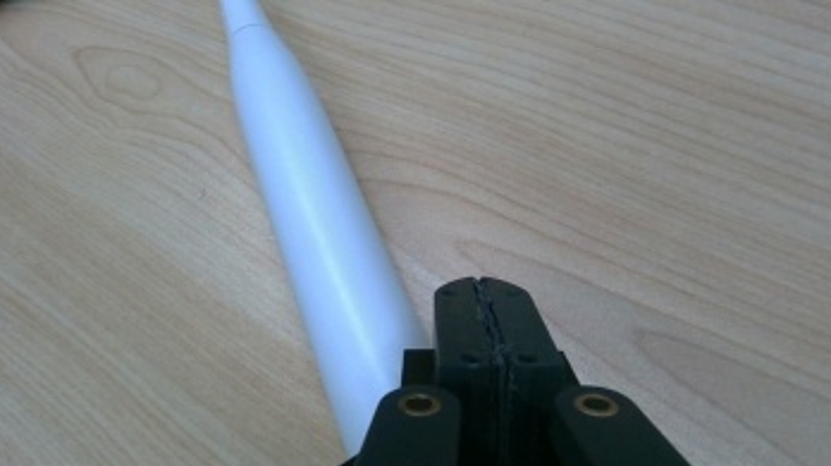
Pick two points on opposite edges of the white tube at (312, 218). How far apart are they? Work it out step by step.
Actual size ≈ 2.4 cm
Endpoints: (275, 231), (363, 202)
Size in the image = √((363 − 275)² + (231 − 202)²) = 93 px
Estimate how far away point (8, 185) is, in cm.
17.0
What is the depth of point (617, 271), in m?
0.13
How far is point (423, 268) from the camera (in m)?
0.14
